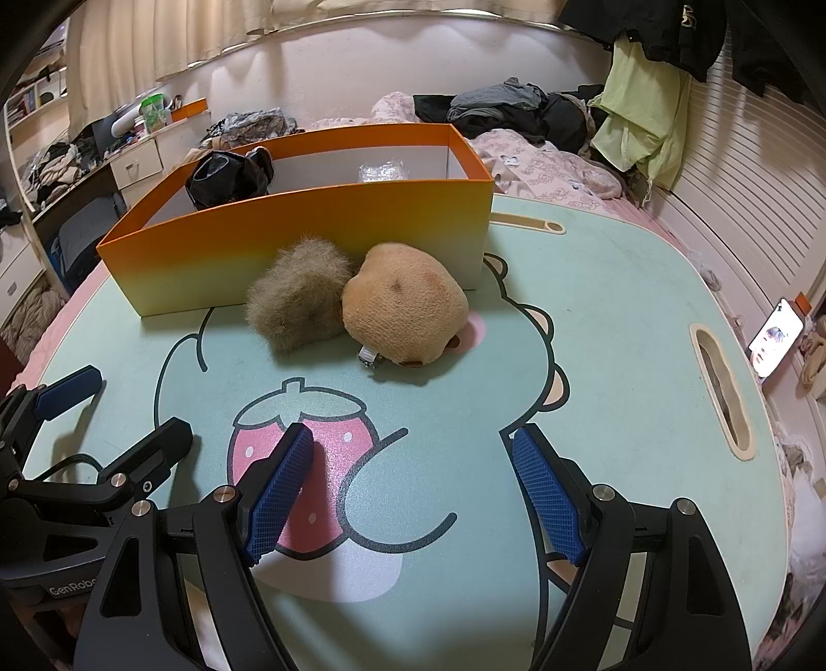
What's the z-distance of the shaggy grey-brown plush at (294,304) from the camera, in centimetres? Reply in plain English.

The depth is 12.5 cm.

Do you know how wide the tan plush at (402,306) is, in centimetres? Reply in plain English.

My estimate is 4.8 cm.

